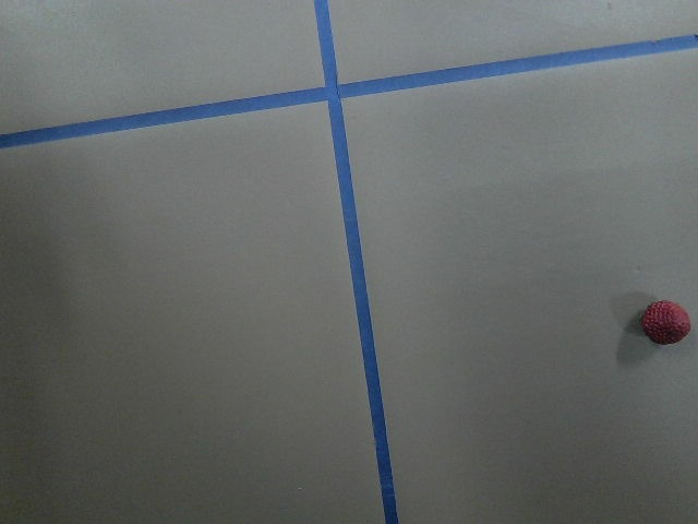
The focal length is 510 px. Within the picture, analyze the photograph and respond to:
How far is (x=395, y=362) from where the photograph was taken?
0.383 m

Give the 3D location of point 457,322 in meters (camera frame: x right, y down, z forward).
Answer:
(0.081, 0.043, 0.380)

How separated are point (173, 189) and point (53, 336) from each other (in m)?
0.145

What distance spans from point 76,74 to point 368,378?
311mm

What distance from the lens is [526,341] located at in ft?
1.247

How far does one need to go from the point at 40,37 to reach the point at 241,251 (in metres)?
0.214

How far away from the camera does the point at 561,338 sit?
1.246ft

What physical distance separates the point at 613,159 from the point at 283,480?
344mm

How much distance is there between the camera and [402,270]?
378 millimetres

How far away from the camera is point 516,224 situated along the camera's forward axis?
0.375 metres

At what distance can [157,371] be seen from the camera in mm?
385

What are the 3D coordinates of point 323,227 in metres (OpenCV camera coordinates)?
(-0.019, -0.028, 0.376)

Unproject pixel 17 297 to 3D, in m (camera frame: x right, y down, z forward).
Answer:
(-0.251, 0.025, 0.382)

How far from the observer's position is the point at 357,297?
37.9cm

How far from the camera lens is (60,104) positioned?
372 mm

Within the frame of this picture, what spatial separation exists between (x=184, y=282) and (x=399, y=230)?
16.5 centimetres

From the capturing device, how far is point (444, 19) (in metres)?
0.365

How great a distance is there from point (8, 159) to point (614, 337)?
471mm
